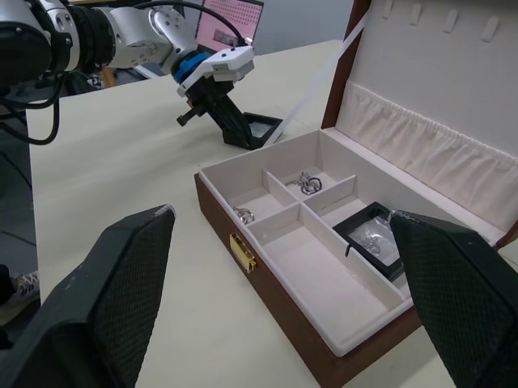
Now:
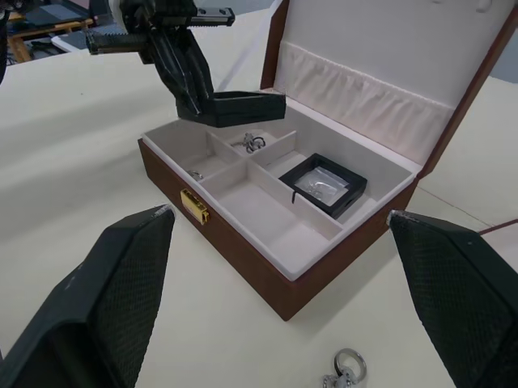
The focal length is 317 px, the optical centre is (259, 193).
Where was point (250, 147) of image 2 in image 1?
[305, 187]
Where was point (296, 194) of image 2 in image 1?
[350, 248]
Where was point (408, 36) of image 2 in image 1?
[494, 86]
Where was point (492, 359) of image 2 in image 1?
on the gripper
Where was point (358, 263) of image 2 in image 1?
[417, 337]
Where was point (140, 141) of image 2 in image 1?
[196, 175]
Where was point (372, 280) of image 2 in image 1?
[432, 361]
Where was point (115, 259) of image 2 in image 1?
on the gripper
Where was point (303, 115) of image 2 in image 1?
[364, 161]
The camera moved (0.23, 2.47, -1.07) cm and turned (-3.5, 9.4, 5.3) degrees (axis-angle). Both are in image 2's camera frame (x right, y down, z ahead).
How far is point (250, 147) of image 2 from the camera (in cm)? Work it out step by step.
Same point in image 1: (305, 187)
Lens distortion: small
Corrected for the turn = (305, 187) rotated by (3.5, -9.4, -5.3) degrees = (251, 166)
Shift in y = 166 - 147 = 19 px
Pixels from centre = 166 - 193 = -27 px
Depth = (focal length * move down - pixels from centre * move ahead) / shift = (317 * 2.47 - (-27) * (-1.07)) / 19 = (782.99 - 28.89) / 19 = 754.1 / 19 = 39.7 cm
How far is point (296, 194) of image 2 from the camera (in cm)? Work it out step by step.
Same point in image 1: (350, 248)
Lens distortion: small
Corrected for the turn = (350, 248) rotated by (3.5, -9.4, -5.3) degrees = (299, 221)
Shift in y = 221 - 194 = 27 px
Pixels from centre = 221 - 193 = 28 px
Depth = (focal length * move down - pixels from centre * move ahead) / shift = (317 * 2.47 - 28 * (-1.07)) / 27 = (782.99 - (-29.96)) / 27 = 812.95 / 27 = 30.1 cm
